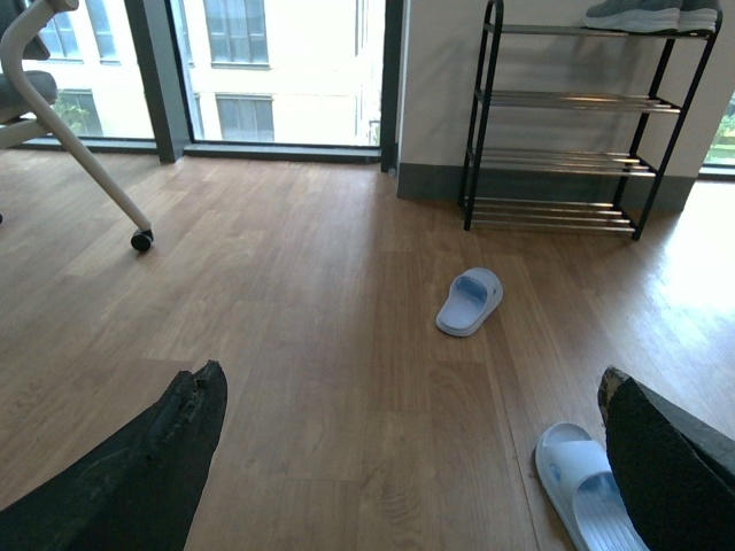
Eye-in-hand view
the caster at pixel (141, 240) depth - 114.5 cm
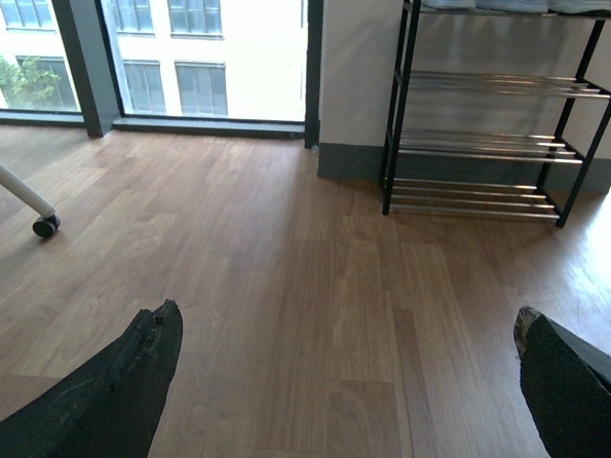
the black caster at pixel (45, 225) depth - 103.6 cm
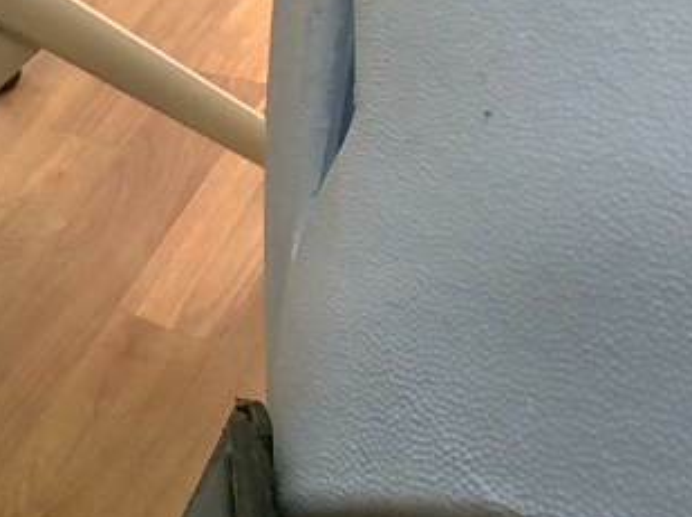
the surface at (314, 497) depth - 7.6 cm
